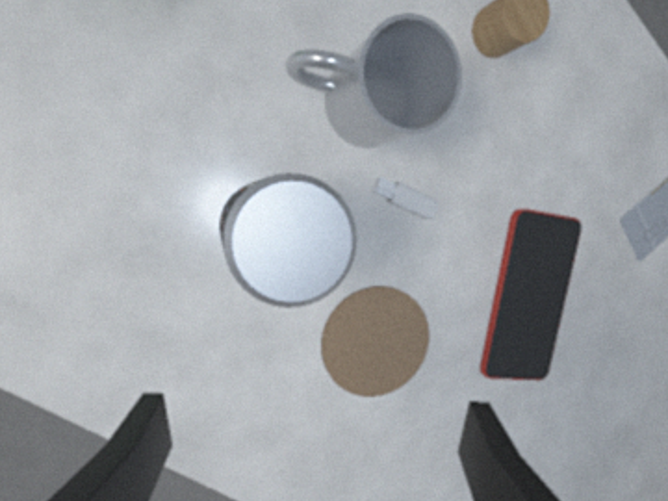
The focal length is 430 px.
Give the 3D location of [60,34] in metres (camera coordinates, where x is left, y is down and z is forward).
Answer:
(0.170, -0.133, 0.277)

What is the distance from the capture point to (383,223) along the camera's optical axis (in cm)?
35.0

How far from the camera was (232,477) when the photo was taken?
1.115 feet

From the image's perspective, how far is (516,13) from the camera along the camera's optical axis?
0.32m

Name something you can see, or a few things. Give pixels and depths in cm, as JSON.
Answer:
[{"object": "phone", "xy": [529, 295], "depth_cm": 38.7}, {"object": "can", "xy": [288, 238], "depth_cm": 20.7}, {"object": "cylinder", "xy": [511, 21], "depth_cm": 31.6}, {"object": "coaster", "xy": [375, 340], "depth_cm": 35.6}, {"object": "card", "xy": [659, 214], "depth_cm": 42.7}, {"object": "mug", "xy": [394, 78], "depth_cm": 33.4}]

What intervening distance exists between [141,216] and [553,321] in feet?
1.20

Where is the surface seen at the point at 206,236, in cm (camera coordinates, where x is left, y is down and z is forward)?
(9.2, -0.9, 31.4)

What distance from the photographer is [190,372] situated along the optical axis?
32.1 centimetres

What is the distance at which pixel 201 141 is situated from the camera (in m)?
0.31

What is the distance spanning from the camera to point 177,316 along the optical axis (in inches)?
12.38

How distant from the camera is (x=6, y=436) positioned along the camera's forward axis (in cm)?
104.0

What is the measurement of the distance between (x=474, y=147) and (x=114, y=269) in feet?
0.96

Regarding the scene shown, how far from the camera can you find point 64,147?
0.932ft

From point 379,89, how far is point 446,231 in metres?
0.12
